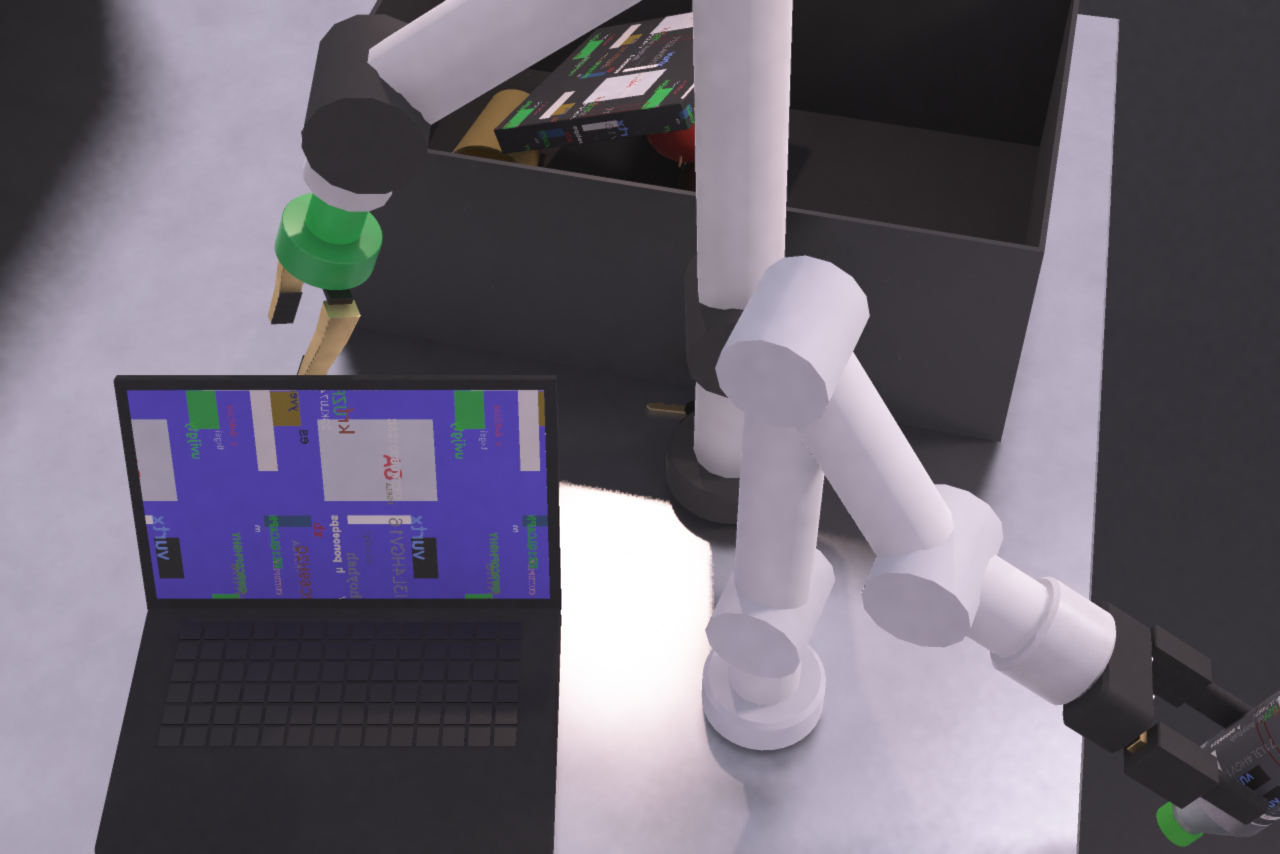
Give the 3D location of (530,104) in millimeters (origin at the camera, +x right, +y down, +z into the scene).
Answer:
(-100, -294, 1624)

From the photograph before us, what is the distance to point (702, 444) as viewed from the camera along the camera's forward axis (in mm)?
1436

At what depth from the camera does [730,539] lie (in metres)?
1.45

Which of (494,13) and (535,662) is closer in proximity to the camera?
(494,13)

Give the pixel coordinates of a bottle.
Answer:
(1242,762)

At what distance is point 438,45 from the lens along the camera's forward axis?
114.3 centimetres

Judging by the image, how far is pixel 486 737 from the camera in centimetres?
131.1

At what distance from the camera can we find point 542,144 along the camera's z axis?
1.59 meters

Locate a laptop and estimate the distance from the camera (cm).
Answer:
(341,616), 138.4 cm

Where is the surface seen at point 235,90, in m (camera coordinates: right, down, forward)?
(-0.417, -0.347, 1.835)

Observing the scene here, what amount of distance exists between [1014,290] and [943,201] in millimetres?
346

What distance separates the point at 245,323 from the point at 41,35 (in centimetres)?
51.4

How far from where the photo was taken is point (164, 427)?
1318 mm

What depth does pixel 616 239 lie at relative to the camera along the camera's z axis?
1451mm

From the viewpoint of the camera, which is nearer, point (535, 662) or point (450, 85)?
point (450, 85)

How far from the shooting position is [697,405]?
1.42 meters

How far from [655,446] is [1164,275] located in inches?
52.43

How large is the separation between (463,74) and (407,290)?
0.43 m
